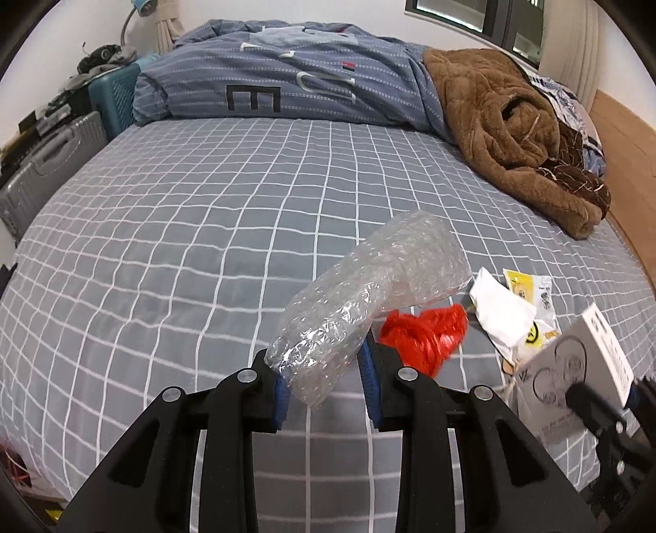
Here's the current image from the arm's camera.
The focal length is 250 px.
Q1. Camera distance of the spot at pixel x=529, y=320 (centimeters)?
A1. around 21.4 cm

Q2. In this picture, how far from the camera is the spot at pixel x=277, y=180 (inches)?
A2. around 14.9 in

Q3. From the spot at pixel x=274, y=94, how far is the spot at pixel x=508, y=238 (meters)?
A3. around 0.631 m

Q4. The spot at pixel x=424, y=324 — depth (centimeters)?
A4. around 17.6 cm

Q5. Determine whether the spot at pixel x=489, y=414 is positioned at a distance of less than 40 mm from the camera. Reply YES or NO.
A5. NO

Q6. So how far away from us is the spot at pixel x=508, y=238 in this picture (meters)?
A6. around 0.348 m

